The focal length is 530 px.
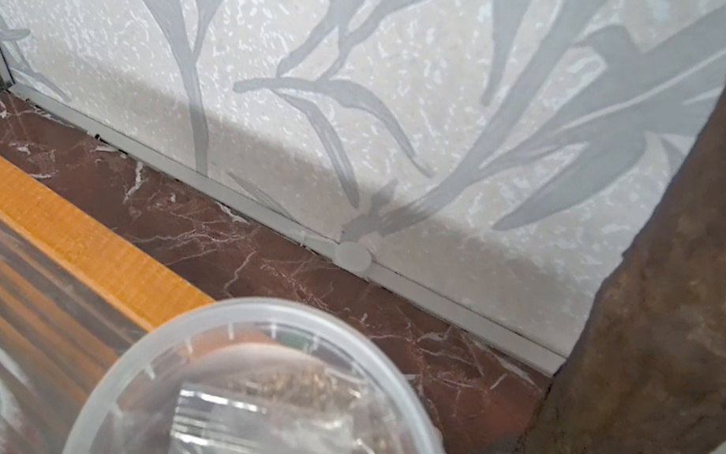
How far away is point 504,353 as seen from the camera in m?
0.527

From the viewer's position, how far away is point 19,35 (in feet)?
2.128

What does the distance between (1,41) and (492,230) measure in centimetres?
70.1

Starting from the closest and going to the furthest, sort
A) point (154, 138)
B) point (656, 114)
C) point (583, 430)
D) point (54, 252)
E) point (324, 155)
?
1. point (54, 252)
2. point (583, 430)
3. point (656, 114)
4. point (324, 155)
5. point (154, 138)

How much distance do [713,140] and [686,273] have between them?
0.036m

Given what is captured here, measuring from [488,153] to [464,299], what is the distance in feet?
0.542

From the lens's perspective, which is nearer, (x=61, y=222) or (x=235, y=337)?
(x=235, y=337)

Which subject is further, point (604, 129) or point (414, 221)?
point (414, 221)

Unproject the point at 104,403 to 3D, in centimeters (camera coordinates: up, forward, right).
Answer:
(-3.1, 9.6, -4.9)

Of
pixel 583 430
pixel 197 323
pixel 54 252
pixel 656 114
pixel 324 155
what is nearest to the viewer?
pixel 197 323

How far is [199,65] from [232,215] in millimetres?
158

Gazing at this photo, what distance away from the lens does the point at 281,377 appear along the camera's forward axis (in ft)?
0.346

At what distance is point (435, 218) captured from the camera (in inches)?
20.54

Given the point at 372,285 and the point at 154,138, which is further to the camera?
the point at 154,138

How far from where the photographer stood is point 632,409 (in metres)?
0.214

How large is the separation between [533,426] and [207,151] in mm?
455

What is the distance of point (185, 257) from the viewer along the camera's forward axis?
54.5 cm

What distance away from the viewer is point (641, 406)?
0.210 metres

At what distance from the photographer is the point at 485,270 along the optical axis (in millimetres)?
533

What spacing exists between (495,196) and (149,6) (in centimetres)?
38.1

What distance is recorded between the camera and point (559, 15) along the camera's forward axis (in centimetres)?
36.4

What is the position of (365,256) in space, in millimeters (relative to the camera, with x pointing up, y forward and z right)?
(-27, 580, -2)

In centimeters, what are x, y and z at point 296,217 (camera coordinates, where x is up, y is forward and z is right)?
(1.1, 61.5, -8.1)
